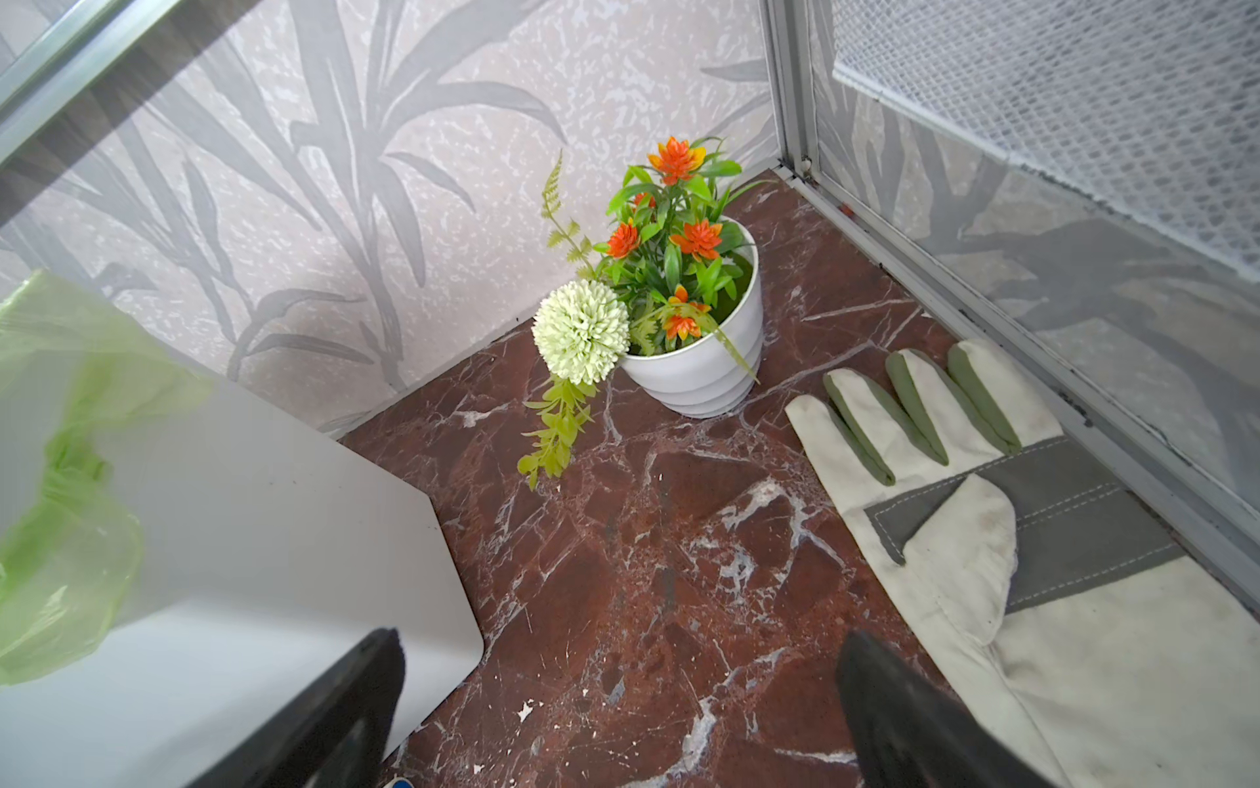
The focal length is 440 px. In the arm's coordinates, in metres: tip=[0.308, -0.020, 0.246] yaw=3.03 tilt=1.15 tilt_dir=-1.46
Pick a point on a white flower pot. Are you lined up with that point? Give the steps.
White flower pot: at (693, 379)
Spot straight below the gripper: (780, 710)
Error right in the image ≈ -0.008 m
Error up in the image ≈ 0.180 m
Image right, in the arm's axes = (cos(yaw), sin(yaw)) = (cos(3.03), sin(3.03)) = (-0.994, 0.111)
Image up, in the arm's axes = (-sin(yaw), cos(yaw)) = (-0.111, -0.994)
Move = error right × image right + error up × image up = -0.008 × (-0.994, 0.111) + 0.180 × (-0.111, -0.994) = (-0.012, -0.180) m
New position = tip + move = (0.308, -0.020) + (-0.012, -0.180) = (0.296, -0.200) m
Distance to move = √((-0.012)² + (-0.180)²) = 0.180 m
Lined up (within 0.02 m)? 0.180 ≥ 0.02, so no
